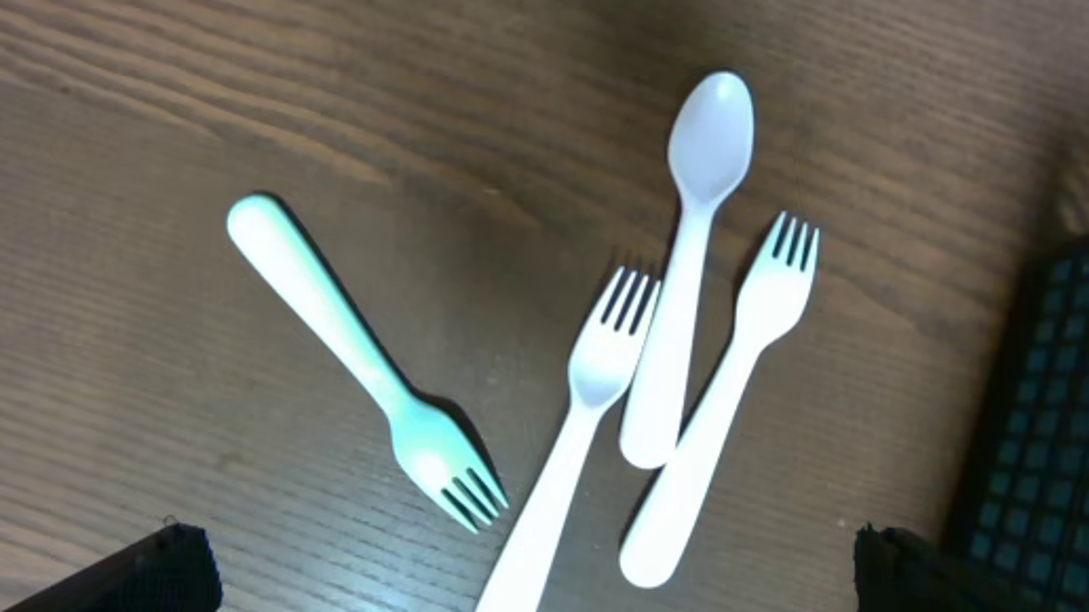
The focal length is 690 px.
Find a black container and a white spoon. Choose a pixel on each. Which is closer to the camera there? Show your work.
Black container: pixel (1075, 513), depth ≈ 21.3 cm
White spoon: pixel (714, 127), depth ≈ 27.1 cm
Comparison: 21.3 < 27.1
Closer to the camera: black container
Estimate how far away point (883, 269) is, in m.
0.282
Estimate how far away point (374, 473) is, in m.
0.266
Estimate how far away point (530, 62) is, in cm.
28.4
